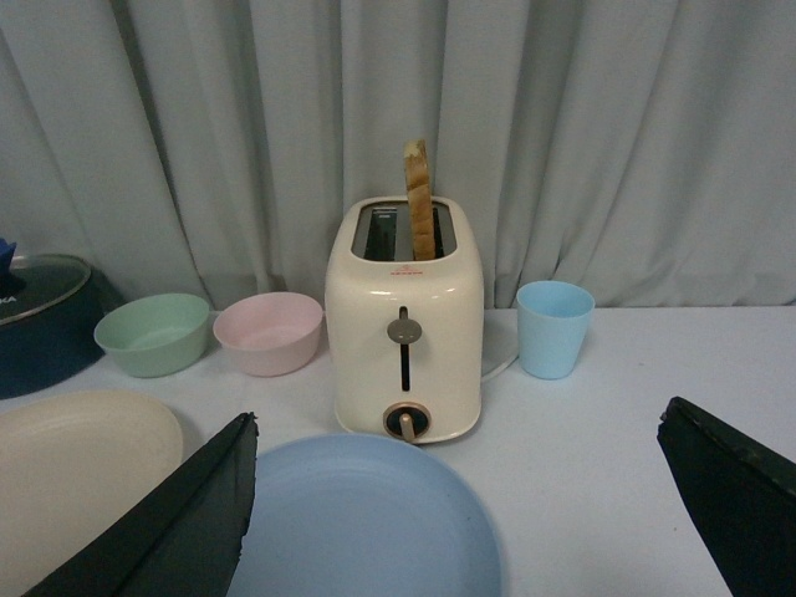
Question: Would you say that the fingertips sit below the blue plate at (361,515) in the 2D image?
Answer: No.

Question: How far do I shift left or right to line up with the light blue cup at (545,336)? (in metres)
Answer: Looks like 0.132 m to the right.

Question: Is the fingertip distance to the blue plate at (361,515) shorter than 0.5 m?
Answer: Yes.

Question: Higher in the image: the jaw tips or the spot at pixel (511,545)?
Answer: In the image, the jaw tips appear higher than the spot at pixel (511,545).

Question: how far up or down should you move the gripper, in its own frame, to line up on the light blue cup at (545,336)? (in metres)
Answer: The gripper should go 0.196 m down.

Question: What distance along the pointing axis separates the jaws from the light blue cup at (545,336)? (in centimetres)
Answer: About 32.3 cm along the axis.

